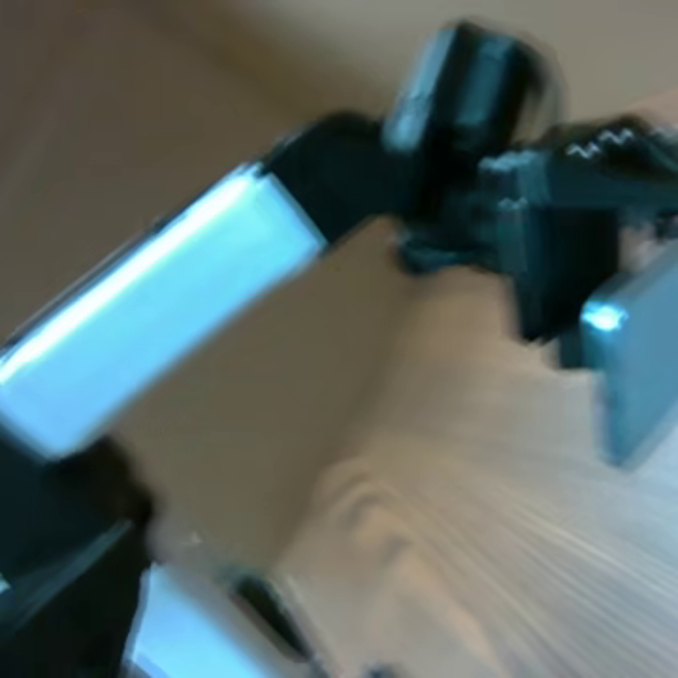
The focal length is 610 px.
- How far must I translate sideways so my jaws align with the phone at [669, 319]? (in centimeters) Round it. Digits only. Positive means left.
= -8
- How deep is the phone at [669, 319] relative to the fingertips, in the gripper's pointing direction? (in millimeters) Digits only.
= 122
